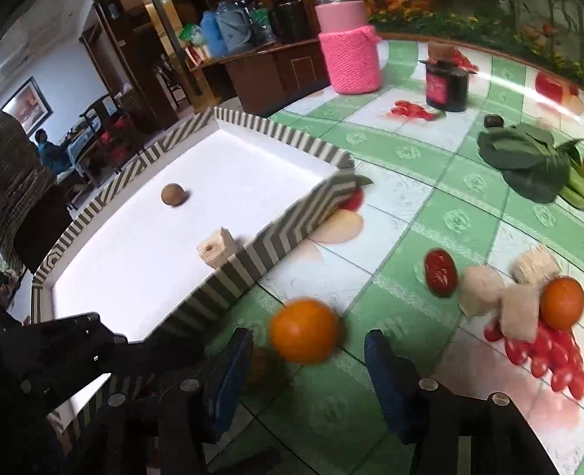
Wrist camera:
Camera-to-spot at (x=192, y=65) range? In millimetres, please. 1509
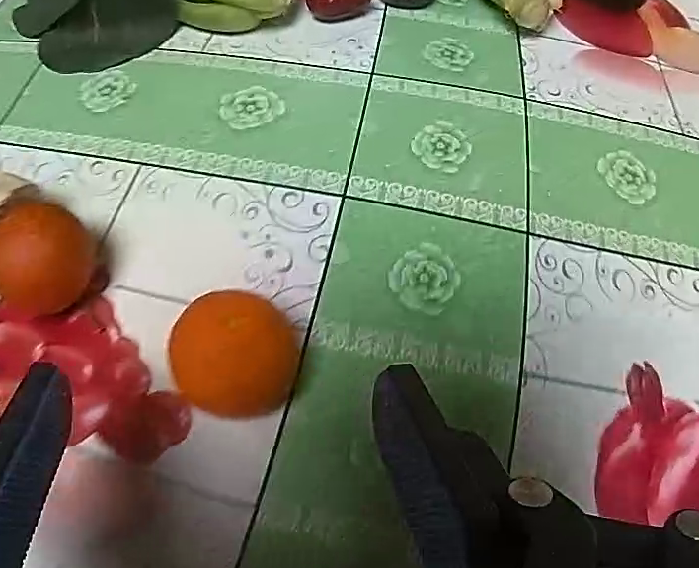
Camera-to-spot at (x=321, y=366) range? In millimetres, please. 157
